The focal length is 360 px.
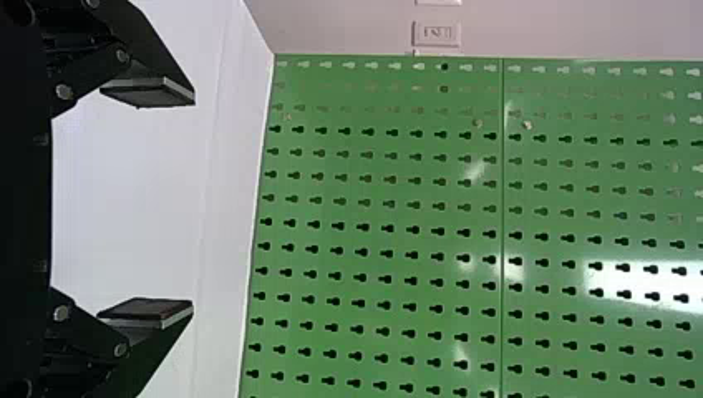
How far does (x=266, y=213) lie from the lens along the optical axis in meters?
0.74

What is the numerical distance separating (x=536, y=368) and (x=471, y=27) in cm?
80.6

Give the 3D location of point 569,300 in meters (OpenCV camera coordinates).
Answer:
(0.416, 0.189, 0.675)

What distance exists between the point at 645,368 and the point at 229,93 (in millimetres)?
890

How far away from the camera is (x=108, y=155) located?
373 mm

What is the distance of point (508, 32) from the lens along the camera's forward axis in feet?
3.01

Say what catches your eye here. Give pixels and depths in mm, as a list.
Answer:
- glossy green pegboard (373, 193): 733 mm

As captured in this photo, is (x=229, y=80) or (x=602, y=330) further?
(x=602, y=330)

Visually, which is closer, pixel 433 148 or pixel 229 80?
pixel 229 80

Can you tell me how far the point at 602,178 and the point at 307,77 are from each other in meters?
0.64

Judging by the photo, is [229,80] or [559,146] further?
[559,146]

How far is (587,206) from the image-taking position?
698mm

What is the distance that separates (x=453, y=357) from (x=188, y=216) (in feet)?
1.75

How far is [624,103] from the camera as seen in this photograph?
72.3 centimetres

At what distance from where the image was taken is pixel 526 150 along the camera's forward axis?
0.72 metres

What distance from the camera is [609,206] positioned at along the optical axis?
69.4cm

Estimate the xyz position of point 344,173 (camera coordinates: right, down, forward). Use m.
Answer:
(-0.013, -0.058, 0.744)

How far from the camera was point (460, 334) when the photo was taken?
0.68 meters
